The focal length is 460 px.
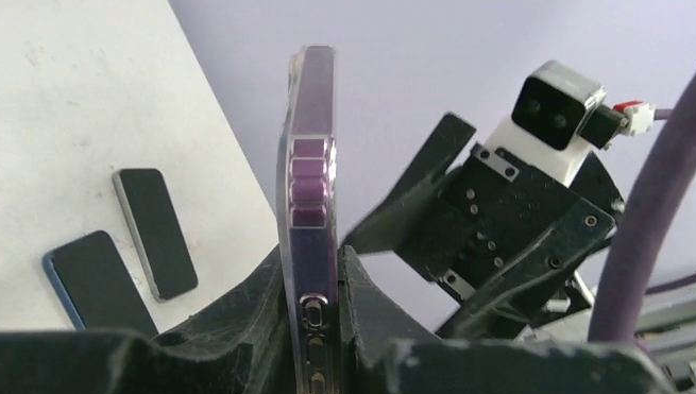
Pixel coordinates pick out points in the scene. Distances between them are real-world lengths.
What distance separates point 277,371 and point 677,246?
966 millimetres

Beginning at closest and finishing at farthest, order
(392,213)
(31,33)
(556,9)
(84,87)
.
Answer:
(392,213) < (31,33) < (84,87) < (556,9)

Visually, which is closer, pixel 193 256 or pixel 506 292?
pixel 506 292

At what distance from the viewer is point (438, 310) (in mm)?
866

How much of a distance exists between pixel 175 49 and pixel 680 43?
762 mm

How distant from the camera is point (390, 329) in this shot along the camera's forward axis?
0.080m

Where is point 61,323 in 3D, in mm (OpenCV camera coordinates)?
(-228, 101, 355)

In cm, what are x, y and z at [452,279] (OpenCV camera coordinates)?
(6.8, 5.4, 30.3)

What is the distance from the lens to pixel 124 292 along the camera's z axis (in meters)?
0.415

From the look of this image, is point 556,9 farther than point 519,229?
Yes

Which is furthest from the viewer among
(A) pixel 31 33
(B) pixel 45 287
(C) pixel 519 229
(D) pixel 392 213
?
(A) pixel 31 33

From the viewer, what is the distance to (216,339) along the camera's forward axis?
0.240 ft

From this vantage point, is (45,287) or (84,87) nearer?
(45,287)

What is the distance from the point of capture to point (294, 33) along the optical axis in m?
0.759

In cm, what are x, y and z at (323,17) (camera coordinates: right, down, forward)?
(-4.0, -29.1, 74.6)

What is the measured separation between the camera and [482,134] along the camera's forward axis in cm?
76.7

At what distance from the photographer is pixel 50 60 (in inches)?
17.57

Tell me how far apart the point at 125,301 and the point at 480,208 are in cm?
32.4

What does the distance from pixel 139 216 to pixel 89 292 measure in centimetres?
11.0

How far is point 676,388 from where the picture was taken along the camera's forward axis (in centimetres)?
77.9

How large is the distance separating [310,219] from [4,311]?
0.344 meters

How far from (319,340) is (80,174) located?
16.64 inches

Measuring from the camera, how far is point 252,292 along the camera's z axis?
9.9cm
